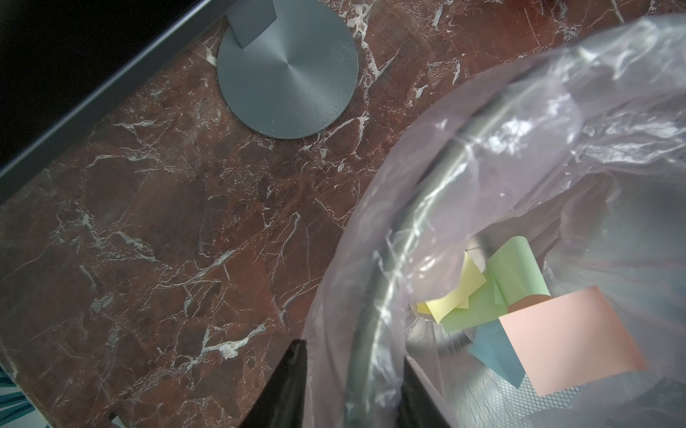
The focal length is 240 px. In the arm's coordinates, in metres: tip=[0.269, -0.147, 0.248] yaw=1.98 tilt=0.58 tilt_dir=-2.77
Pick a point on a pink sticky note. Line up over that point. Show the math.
Pink sticky note: at (572, 342)
Spot straight below the gripper: (342, 348)
Gap right in the picture ≈ 0.171 m
Gap up in the picture ≈ -0.031 m, ignoring height (the point only appears above the landing spot because of the viewpoint)
Picture right, in the arm's axes = (cos(yaw), sin(yaw)) = (cos(1.98), sin(1.98)) = (-0.398, 0.917)
Picture up, in the arm's axes = (-sin(yaw), cos(yaw)) = (-0.917, -0.398)
Move = gap right × picture right + gap up × picture up = 0.171 × (-0.398, 0.917) + (-0.031) × (-0.917, -0.398) = (-0.040, 0.169) m
Target = tip + move = (0.269, -0.147) + (-0.040, 0.169) = (0.229, 0.022) m
Length of the move = √((-0.040)² + 0.169²) = 0.174 m
Lined up before moving (within 0.02 m)? 0.174 ≥ 0.02, so no
